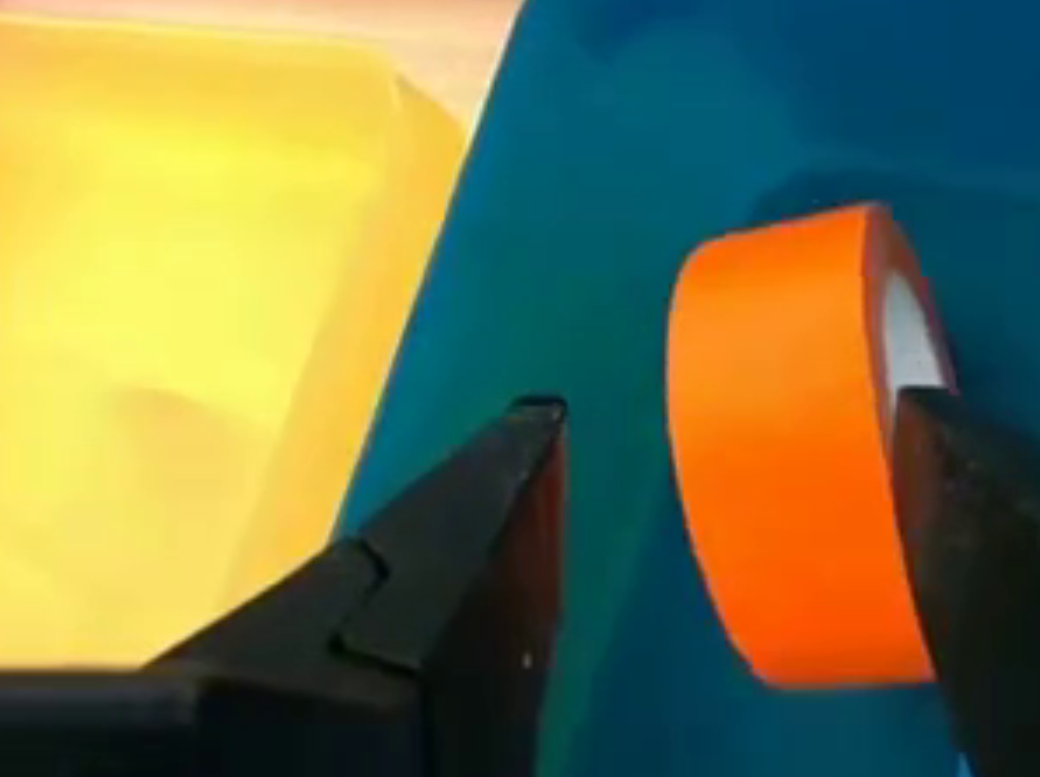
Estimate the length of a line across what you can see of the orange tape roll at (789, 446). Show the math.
Actual size ≈ 5.9 cm
Opposite edges: (807, 218), (807, 687)
Apparent size = 687 - 218 = 469 px
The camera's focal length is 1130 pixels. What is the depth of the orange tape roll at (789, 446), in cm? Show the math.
Depth = focal length * actual size / apparent size = 1130 * 5.9 / 469 = 14.2 cm
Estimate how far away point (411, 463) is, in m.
0.15
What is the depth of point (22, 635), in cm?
25.9
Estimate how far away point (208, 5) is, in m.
0.30
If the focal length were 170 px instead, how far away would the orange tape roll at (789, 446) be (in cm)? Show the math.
Depth = focal length * actual size / apparent size = 170 * 5.9 / 469 = 2.1 cm
